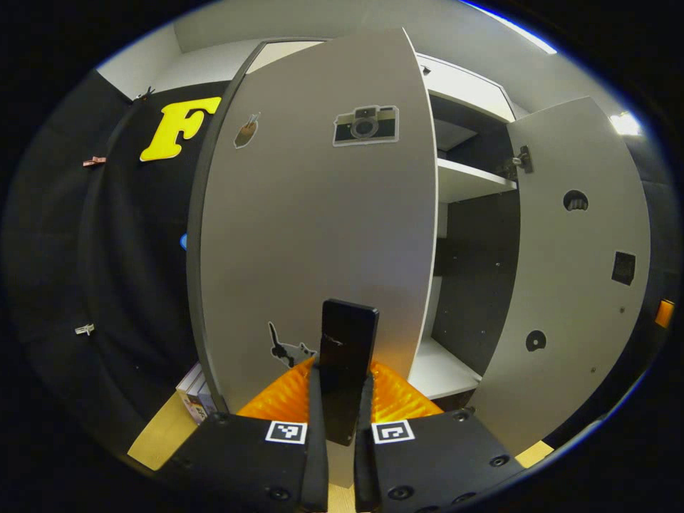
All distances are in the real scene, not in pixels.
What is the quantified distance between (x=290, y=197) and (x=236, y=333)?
140mm

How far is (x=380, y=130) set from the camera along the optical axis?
0.465 feet

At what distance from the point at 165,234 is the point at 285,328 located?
1.887ft

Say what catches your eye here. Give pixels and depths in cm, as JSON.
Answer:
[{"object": "small box", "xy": [195, 387], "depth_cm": 33.3}, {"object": "shelves", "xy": [470, 179], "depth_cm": 32.9}]

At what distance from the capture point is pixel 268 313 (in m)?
0.17

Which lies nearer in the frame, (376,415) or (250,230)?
(376,415)

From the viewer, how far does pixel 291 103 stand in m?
0.16

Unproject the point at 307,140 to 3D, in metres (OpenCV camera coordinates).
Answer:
(-0.026, -0.100, 0.151)

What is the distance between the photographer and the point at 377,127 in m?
0.14

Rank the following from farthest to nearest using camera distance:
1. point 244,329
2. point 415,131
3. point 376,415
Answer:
point 244,329 > point 415,131 > point 376,415

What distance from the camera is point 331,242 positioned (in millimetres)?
151

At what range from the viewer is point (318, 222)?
152mm

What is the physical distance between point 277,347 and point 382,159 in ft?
0.58

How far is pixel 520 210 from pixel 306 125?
37.2cm

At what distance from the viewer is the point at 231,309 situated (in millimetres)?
176

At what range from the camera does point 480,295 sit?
16.06 inches

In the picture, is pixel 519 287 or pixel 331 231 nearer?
pixel 331 231

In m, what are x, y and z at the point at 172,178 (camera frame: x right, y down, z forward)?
(-0.481, -0.255, 0.479)
